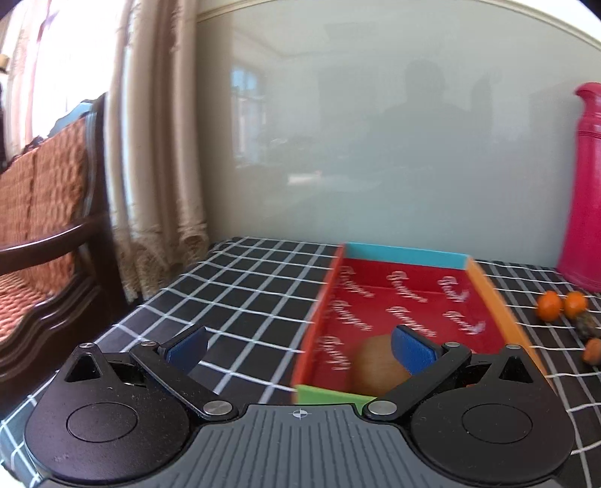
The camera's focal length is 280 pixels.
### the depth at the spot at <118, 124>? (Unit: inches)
17 in.

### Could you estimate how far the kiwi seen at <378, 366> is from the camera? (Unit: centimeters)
17 cm.

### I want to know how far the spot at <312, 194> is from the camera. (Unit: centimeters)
54 cm.

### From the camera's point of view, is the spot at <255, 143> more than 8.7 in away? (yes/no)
Yes.

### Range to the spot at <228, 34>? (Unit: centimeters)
46 cm.

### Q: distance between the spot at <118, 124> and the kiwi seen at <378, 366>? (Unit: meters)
0.59 m.

